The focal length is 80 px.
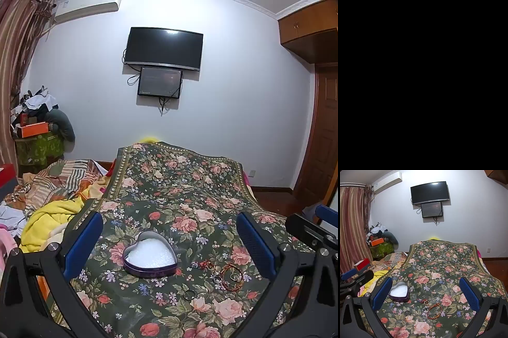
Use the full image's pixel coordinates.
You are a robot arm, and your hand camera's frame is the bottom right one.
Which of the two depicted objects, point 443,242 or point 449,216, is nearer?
point 443,242

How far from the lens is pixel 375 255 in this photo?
1589mm

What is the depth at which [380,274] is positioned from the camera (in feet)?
1.768

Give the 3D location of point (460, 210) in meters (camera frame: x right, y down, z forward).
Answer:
(0.676, -0.813, 1.219)

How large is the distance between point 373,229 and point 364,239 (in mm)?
351

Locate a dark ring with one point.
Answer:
(407, 312)

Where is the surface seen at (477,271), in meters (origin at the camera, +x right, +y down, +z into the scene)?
(0.403, 0.130, 0.497)

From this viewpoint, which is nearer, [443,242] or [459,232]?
[443,242]

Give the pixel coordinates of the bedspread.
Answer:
(447, 260)

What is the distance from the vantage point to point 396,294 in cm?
28.8

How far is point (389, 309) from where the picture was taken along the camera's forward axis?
0.232 m

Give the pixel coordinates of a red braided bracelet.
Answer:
(434, 311)

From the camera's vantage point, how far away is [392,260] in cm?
113.3

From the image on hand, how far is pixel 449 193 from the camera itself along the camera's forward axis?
1.132 metres

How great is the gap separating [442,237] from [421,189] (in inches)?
42.26

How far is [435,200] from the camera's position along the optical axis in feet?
3.990

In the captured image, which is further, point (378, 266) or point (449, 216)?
point (449, 216)

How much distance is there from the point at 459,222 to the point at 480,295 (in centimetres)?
153.8

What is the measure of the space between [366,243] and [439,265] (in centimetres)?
177.2

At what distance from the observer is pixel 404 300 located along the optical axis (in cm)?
27.2

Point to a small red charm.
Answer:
(422,301)
